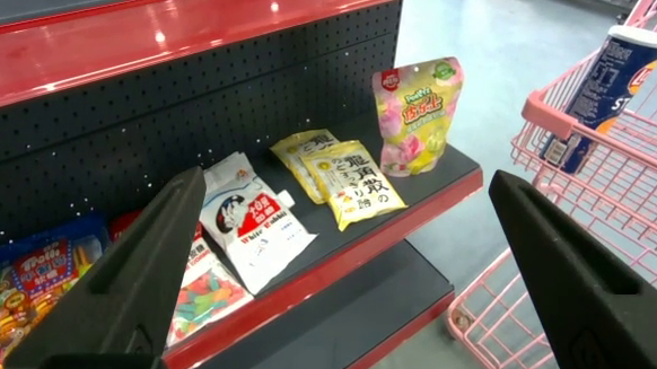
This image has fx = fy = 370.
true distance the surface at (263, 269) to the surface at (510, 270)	86.4 centimeters
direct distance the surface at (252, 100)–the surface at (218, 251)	29.0 centimeters
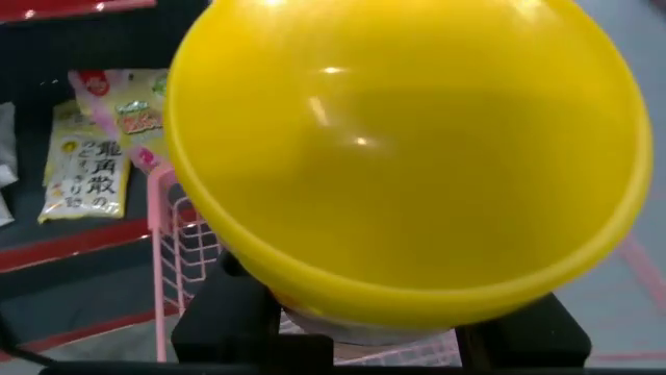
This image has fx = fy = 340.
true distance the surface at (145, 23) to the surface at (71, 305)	71.9 centimeters
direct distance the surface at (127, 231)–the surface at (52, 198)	12.7 centimeters
